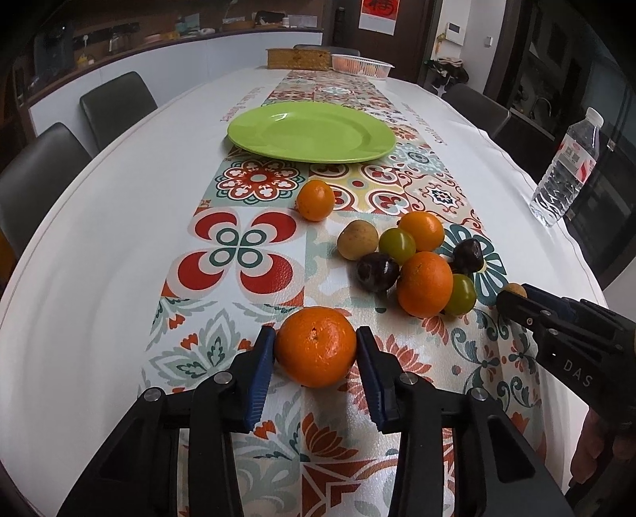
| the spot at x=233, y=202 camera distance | 20.3 cm. |
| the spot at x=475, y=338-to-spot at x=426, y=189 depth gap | 10.2 cm. |
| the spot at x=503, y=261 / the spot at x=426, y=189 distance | 11.6 cm. |
